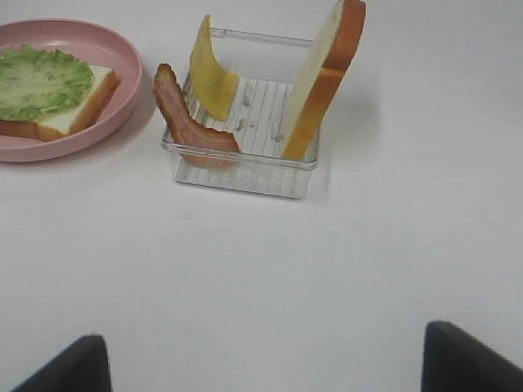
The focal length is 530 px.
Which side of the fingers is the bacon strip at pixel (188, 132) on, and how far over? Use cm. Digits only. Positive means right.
-5.3
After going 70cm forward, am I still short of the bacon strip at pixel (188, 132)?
No.
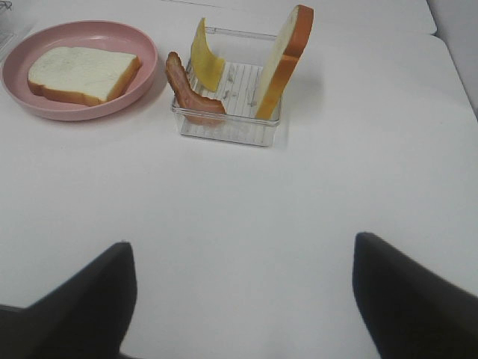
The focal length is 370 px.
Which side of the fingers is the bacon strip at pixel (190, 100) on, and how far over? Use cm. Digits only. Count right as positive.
-5.3
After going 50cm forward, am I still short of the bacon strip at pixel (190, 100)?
No.
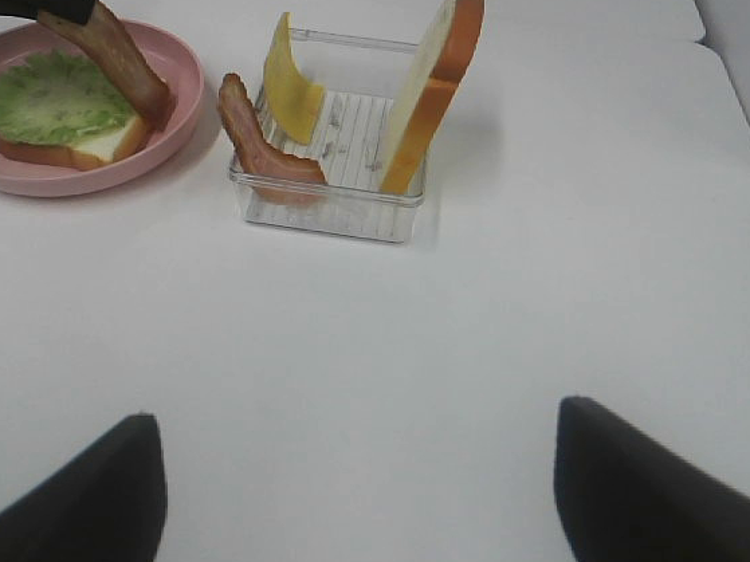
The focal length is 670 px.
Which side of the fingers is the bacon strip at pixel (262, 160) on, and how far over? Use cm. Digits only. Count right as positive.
-5.3
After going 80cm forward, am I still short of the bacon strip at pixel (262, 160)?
No.
